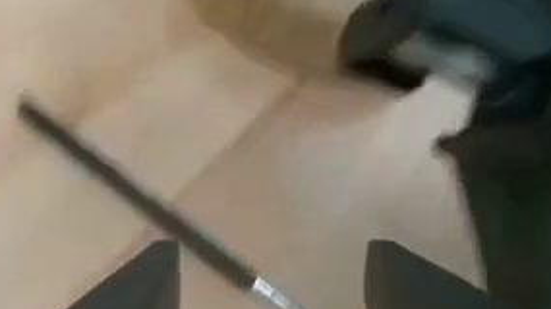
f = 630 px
In terms of depth, which comes first from the camera: pixel column 283, row 240 or pixel column 519, row 68?
Answer:
pixel column 519, row 68
Distance of pixel column 176, row 97 from the lens in cm? Number only.
Answer:
25.2
am i right that pixel column 188, row 58 is further from camera than pixel column 215, row 242
Answer yes or no.
Answer:
Yes
